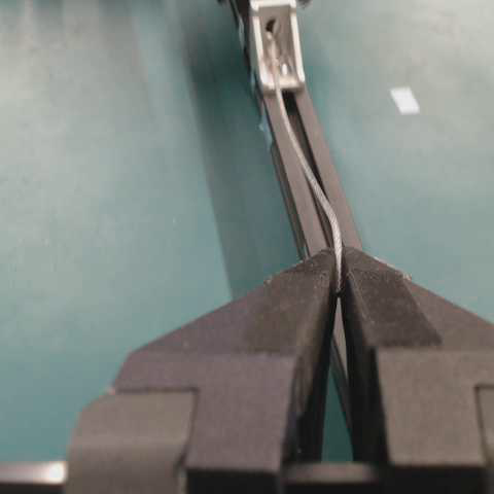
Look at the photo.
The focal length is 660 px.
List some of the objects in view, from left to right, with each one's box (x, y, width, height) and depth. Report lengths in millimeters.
- metal bracket: [250, 0, 56, 94], 277 mm
- white paper piece: [390, 87, 30, 28], 335 mm

